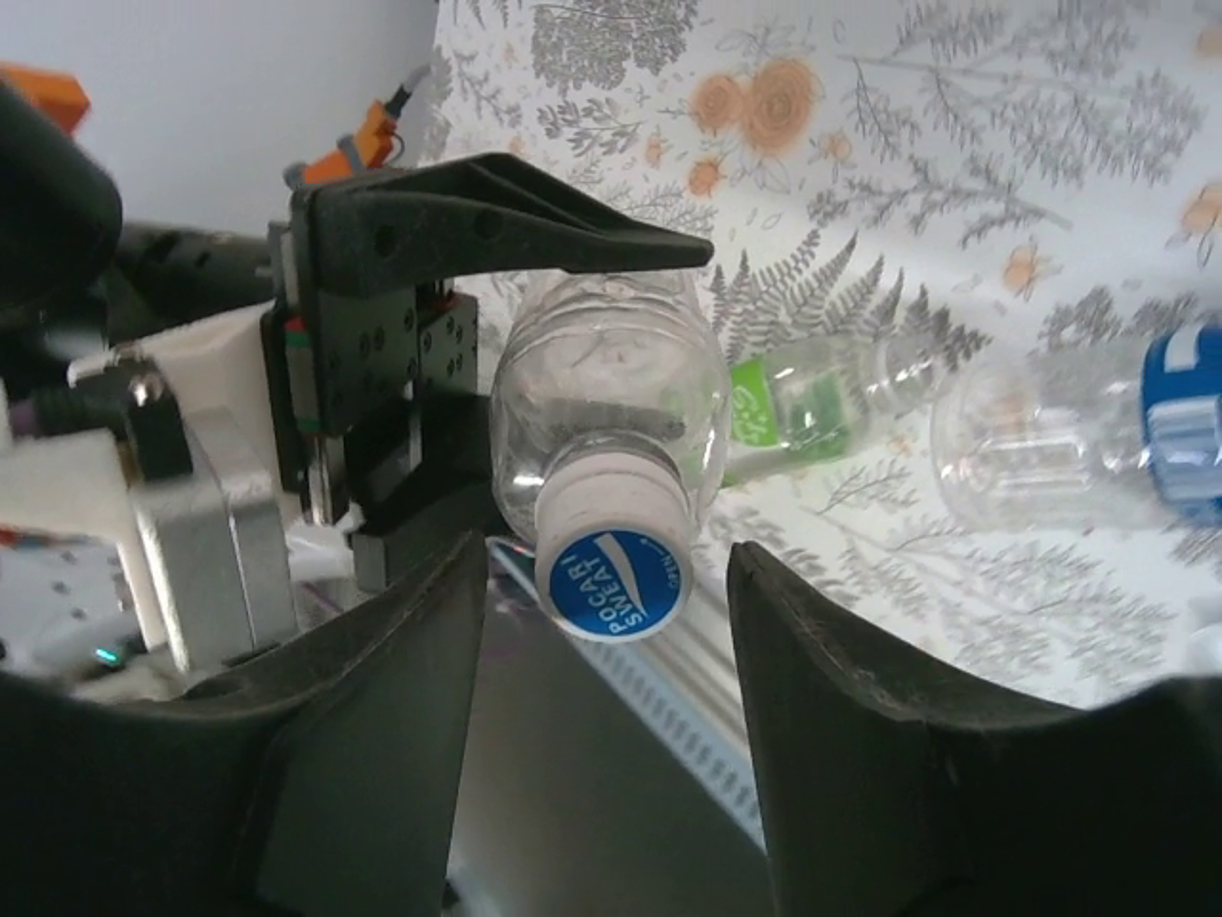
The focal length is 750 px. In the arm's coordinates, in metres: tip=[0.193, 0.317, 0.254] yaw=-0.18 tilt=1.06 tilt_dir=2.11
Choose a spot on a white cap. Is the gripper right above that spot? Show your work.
White cap: pixel (613, 554)
Spot straight below the gripper: (605, 552)
Offset right in the picture ≈ 0.013 m
Offset up in the picture ≈ 0.003 m
Picture right, in the arm's axes = (cos(yaw), sin(yaw)) = (cos(-0.18), sin(-0.18)) = (0.984, -0.179)
Picture up, in the arm's axes = (-sin(yaw), cos(yaw)) = (0.179, 0.984)
Move = offset right · picture right + offset up · picture up = 0.013 · (0.984, -0.179) + 0.003 · (0.179, 0.984) = (0.013, 0.001) m
Target = tip + move = (0.193, 0.317) + (0.013, 0.001) = (0.206, 0.318) m
Length of the move = √(0.013² + 0.001²) = 0.013 m
Lined up (within 0.02 m)? 0.013 < 0.02, so yes
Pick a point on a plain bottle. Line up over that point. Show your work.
Plain bottle: pixel (608, 421)
Spot straight below the gripper: (605, 552)
Offset right in the picture ≈ -0.014 m
Offset up in the picture ≈ 0.024 m
Picture right, in the arm's axes = (cos(yaw), sin(yaw)) = (cos(-0.18), sin(-0.18)) = (0.984, -0.179)
Picture up, in the arm's axes = (-sin(yaw), cos(yaw)) = (0.179, 0.984)
Move = offset right · picture right + offset up · picture up = -0.014 · (0.984, -0.179) + 0.024 · (0.179, 0.984) = (-0.009, 0.026) m
Target = tip + move = (0.193, 0.317) + (-0.009, 0.026) = (0.184, 0.343) m
Length of the move = √((-0.009)² + 0.026²) = 0.028 m
Lined up to begin with (within 0.02 m)? 0.028 ≥ 0.02, so no
